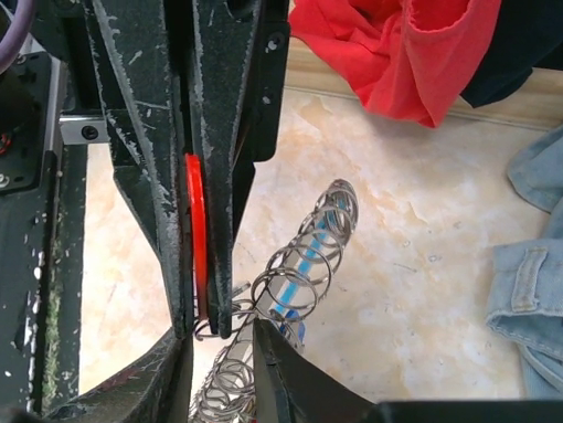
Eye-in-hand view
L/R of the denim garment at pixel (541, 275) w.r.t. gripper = right
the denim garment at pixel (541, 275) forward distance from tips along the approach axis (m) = 0.094
